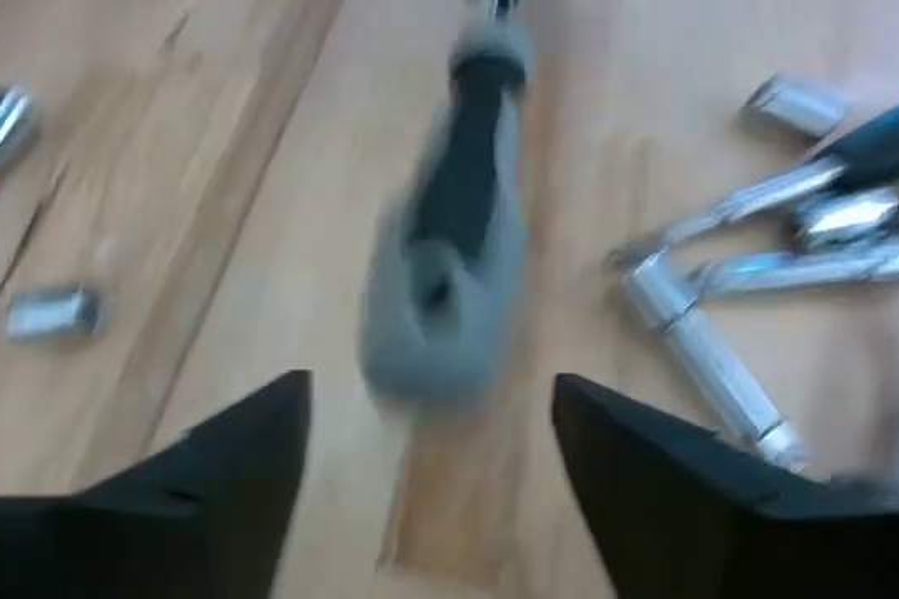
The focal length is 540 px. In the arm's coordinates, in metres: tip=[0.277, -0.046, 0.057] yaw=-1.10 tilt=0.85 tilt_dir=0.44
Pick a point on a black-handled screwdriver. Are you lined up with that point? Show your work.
Black-handled screwdriver: pixel (864, 160)
Going straight down, the gripper lands at: (413, 455)
Gap right in the picture ≈ 0.148 m
Gap up in the picture ≈ 0.088 m
Picture right, in the arm's axes = (cos(yaw), sin(yaw)) = (cos(-1.10), sin(-1.10)) = (0.454, -0.891)
Picture up, in the arm's axes = (-sin(yaw), cos(yaw)) = (0.891, 0.454)
Move = gap right × picture right + gap up × picture up = 0.148 × (0.454, -0.891) + 0.088 × (0.891, 0.454) = (0.146, -0.092) m
Goal = tip + move = (0.277, -0.046) + (0.146, -0.092) = (0.423, -0.138) m
Distance to move = √(0.146² + (-0.092)²) = 0.173 m
Lined up (within 0.02 m)? 0.173 ≥ 0.02, so no
